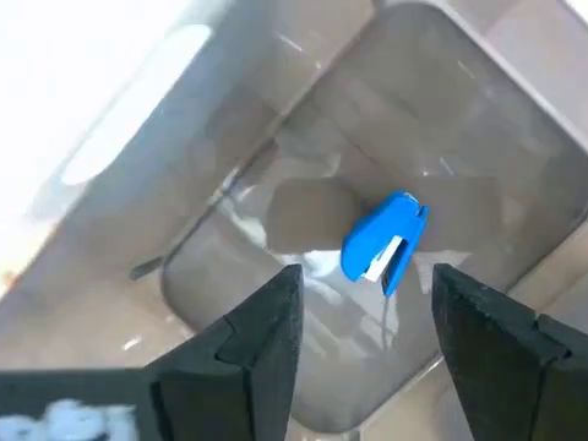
(1) L/R offset to the stapler from the tips?
Solution: Right 0.006 metres
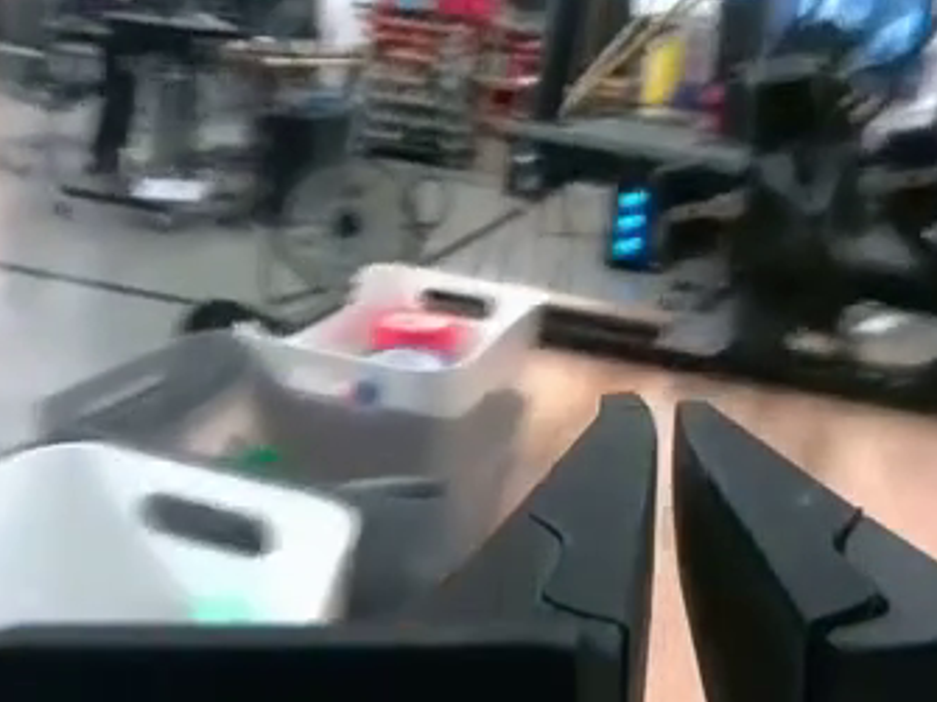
(2) L/R offset to the white bin located at (34, 546) from the tips?
Solution: Left 0.240 metres
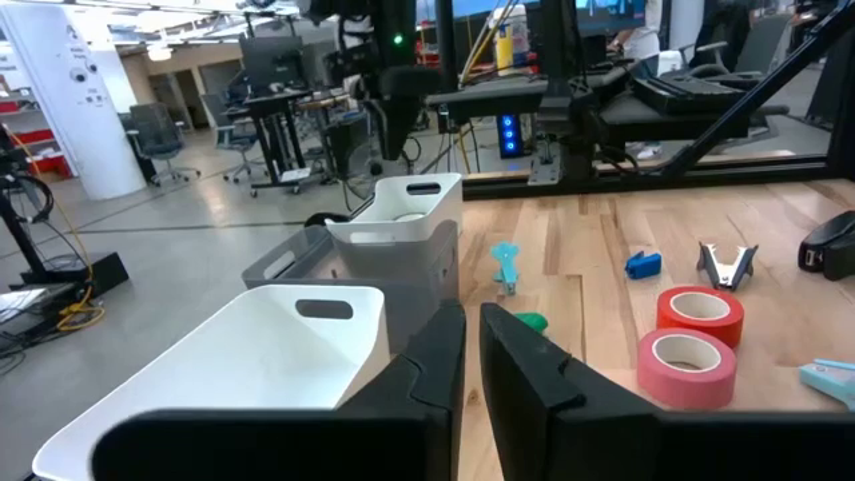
(3) L/R offset to the small white bin located at (271, 356) from the tips?
Solution: Left 0.167 metres
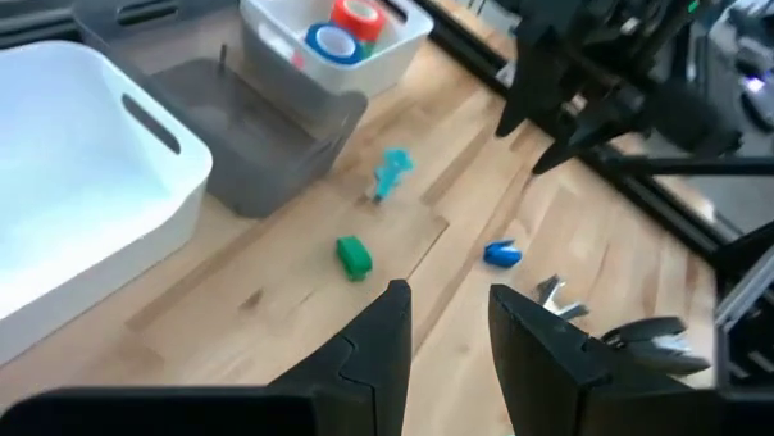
(4) L/R offset to the tape located at (335, 44) from the tips?
Solution: Left 0.098 metres
